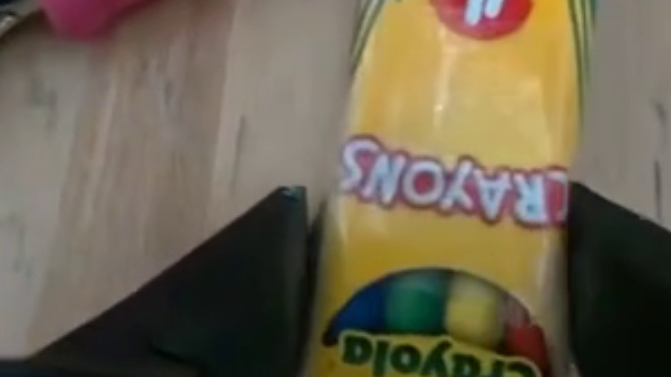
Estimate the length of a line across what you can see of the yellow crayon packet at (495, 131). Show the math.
True span ≈ 2.9 cm
Opposite edges: (347, 115), (577, 141)
Span in the image = √((577 - 347)² + (141 - 115)²) = 231 px
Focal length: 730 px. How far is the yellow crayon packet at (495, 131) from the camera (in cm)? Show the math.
Distance = focal length · true span / span in the image = 730 · 2.9 / 231 = 9.2 cm
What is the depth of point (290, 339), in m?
0.088
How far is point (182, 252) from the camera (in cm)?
9.6
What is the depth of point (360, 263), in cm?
8.8
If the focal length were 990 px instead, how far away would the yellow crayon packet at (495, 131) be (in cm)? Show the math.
Distance = focal length · true span / span in the image = 990 · 2.9 / 231 = 12.4 cm
